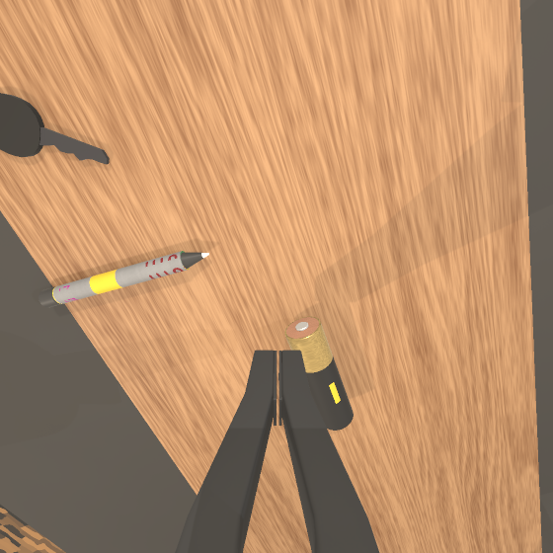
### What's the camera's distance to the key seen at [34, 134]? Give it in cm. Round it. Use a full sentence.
The camera sees the key seen at [34, 134] at a depth of 15 cm.

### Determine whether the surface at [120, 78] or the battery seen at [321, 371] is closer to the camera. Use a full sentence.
Weighing the surface at [120, 78] against the battery seen at [321, 371] for camera distance, the nearer is the surface at [120, 78].

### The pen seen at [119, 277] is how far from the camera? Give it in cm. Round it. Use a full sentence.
The camera is separated from the pen seen at [119, 277] by 17 cm.

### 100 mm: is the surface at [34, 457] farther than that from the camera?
Yep

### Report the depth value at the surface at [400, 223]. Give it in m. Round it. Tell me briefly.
The surface at [400, 223] is at a depth of 0.16 m.

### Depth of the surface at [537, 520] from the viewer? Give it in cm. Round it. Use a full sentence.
Seen from the camera, the surface at [537, 520] lies at a depth of 25 cm.

